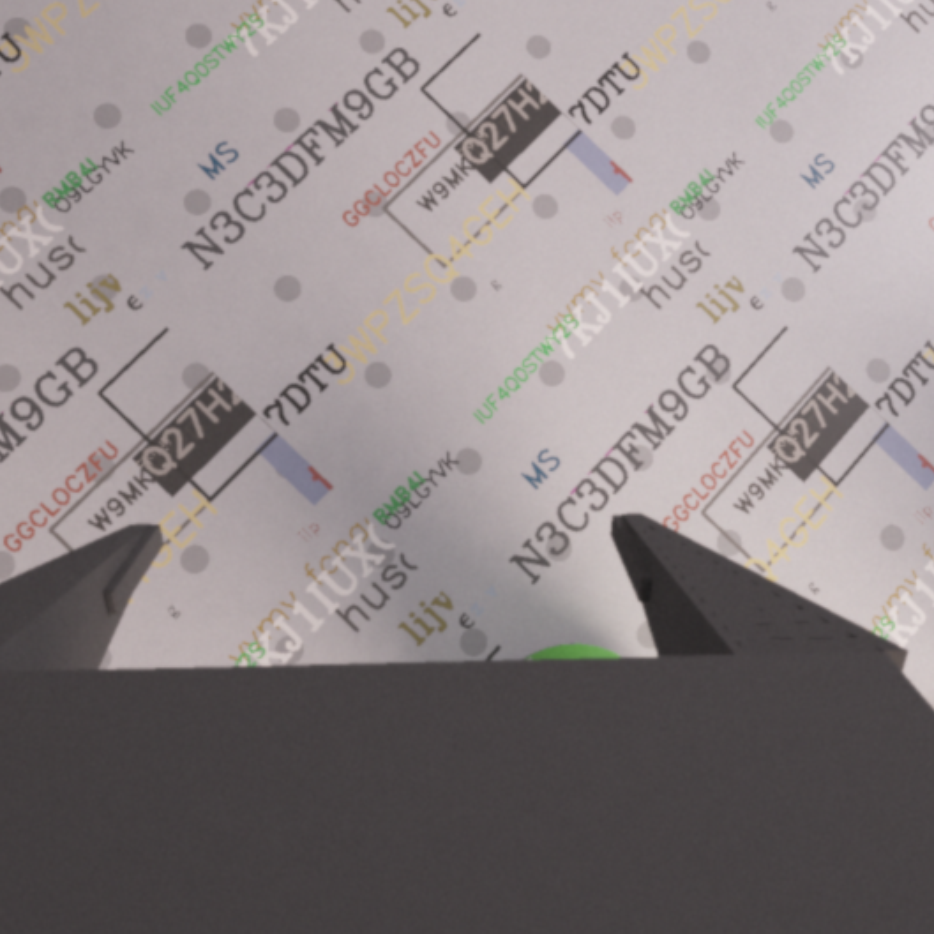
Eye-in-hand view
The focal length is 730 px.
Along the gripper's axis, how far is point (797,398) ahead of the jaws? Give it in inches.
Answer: Estimated 5.2 inches.
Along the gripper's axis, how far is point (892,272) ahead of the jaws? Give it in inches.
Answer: Estimated 6.2 inches.
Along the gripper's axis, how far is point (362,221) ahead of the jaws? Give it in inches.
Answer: Estimated 6.0 inches.
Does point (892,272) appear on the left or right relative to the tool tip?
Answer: The answer is right.
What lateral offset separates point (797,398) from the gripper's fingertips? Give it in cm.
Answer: My estimate is 13.8 centimetres to the right.
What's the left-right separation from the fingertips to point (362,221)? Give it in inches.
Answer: Probably 0.7 inches to the left.
